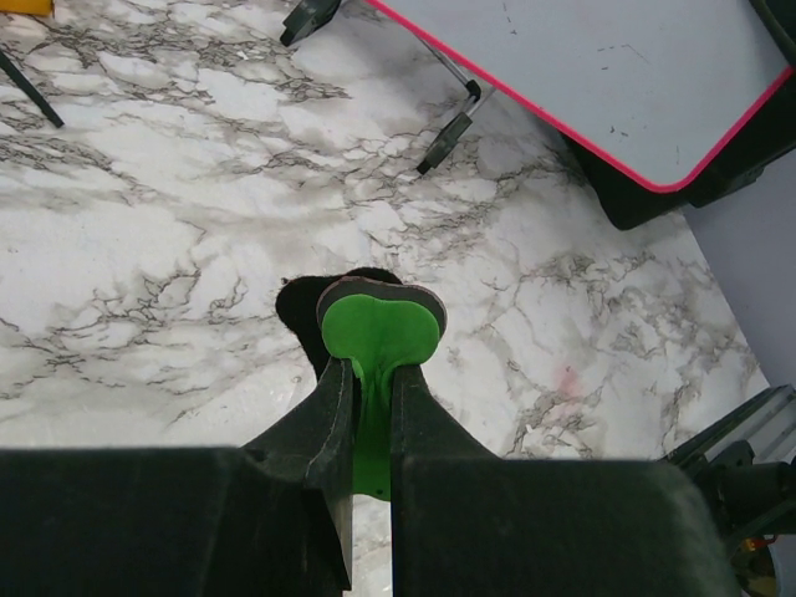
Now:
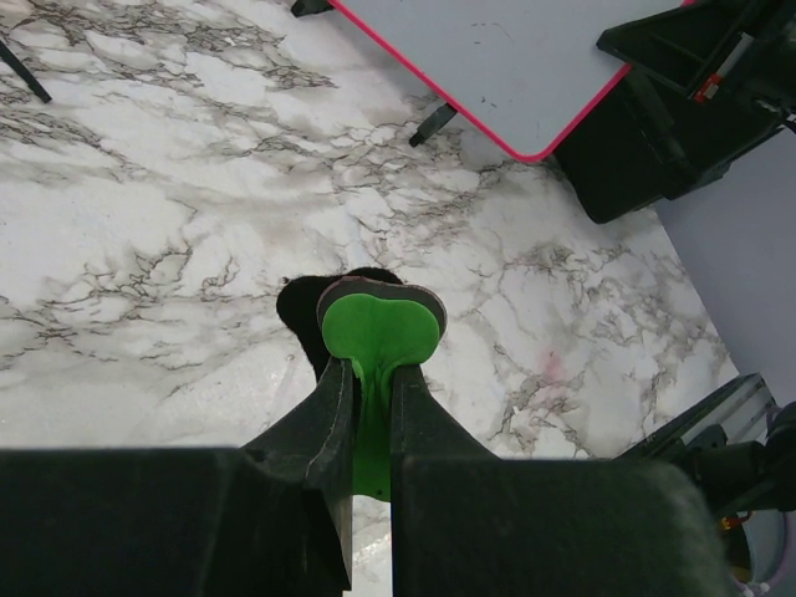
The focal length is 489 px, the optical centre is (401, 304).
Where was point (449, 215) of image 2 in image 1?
[464, 227]
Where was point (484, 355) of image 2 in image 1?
[497, 371]
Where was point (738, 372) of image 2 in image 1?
[768, 384]
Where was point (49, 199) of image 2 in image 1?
[59, 225]
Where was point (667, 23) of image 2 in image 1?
moved
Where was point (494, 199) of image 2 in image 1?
[511, 208]
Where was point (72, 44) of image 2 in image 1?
[85, 66]
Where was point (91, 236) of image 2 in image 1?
[100, 261]
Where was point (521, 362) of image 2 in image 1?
[536, 378]
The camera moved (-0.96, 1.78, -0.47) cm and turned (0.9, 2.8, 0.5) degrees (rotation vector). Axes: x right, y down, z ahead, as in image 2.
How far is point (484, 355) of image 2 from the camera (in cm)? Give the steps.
In image 1: (497, 371)
Lens distortion: small
Without the rotation = (497, 371) rotated by (-0.9, -2.8, -0.5) degrees = (473, 378)
Shift in y = 378 − 355 = 23 px
Pixels from centre = 378 − 304 = 74 px
Depth = (focal length × move down − pixels from centre × move ahead) ÷ shift = (489 × 1.78 − 74 × (-0.47)) ÷ 23 = (870.42 − (-34.78)) ÷ 23 = 905.2 ÷ 23 = 39.4 cm
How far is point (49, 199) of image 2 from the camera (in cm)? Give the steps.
In image 1: (59, 225)
Lens distortion: small
Without the rotation = (59, 225) rotated by (-0.9, -2.8, -0.5) degrees = (22, 233)
Shift in y = 233 − 199 = 34 px
Pixels from centre = 233 − 304 = -71 px
Depth = (focal length × move down − pixels from centre × move ahead) ÷ shift = (489 × 1.78 − (-71) × (-0.47)) ÷ 34 = (870.42 − 33.37) ÷ 34 = 837.05 ÷ 34 = 24.6 cm
